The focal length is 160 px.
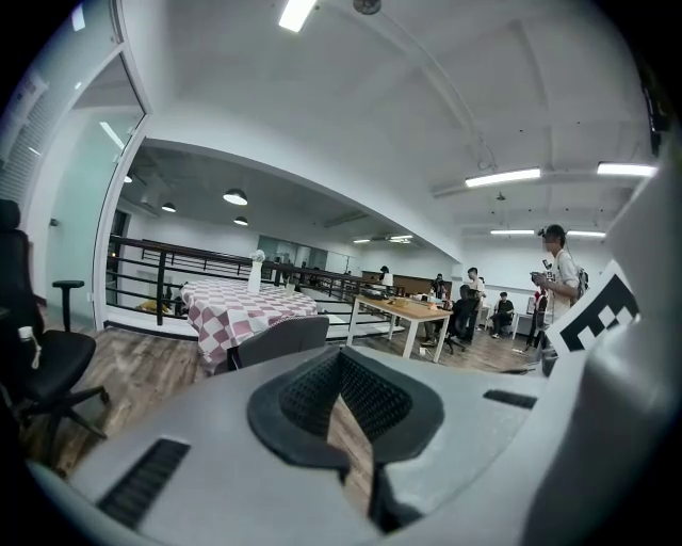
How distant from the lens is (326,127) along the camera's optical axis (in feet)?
6.370

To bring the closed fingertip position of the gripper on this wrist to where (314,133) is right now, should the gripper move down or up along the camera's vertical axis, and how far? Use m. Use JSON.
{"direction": "up", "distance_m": 2.005}

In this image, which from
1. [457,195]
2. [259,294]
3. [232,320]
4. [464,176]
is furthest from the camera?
[457,195]

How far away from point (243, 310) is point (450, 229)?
5.530 metres

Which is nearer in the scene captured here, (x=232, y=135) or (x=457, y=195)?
(x=232, y=135)

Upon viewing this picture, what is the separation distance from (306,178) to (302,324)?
6.301ft

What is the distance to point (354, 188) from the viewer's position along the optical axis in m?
2.304

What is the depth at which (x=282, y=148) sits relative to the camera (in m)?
1.686

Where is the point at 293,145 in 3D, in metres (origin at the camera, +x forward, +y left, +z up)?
(1.751, 0.586, 1.636)

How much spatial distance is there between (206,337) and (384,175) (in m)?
3.247

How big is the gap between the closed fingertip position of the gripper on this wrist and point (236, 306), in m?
0.841

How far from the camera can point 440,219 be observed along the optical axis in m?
3.915

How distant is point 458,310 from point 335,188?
2943 mm

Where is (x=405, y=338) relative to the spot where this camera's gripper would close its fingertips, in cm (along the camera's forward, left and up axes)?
(267.2, -126.6, -124.8)

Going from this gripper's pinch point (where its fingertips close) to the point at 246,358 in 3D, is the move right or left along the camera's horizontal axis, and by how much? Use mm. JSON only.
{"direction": "left", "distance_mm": 367}

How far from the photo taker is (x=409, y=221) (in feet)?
10.187

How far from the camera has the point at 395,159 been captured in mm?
2763

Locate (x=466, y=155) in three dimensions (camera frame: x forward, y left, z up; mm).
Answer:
(2139, -2398, 2164)

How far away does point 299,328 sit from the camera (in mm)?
606

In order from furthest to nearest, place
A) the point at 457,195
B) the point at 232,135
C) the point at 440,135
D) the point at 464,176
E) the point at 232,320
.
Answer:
the point at 457,195, the point at 464,176, the point at 440,135, the point at 232,135, the point at 232,320

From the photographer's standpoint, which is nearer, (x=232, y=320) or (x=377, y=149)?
(x=232, y=320)

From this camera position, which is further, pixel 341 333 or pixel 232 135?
pixel 341 333

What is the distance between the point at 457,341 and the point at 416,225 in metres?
2.674

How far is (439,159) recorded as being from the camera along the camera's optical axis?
2497mm

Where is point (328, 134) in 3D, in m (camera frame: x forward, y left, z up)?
(1.980, 0.144, 2.030)

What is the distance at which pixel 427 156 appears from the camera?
2.519 m

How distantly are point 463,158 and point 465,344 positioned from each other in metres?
3.754
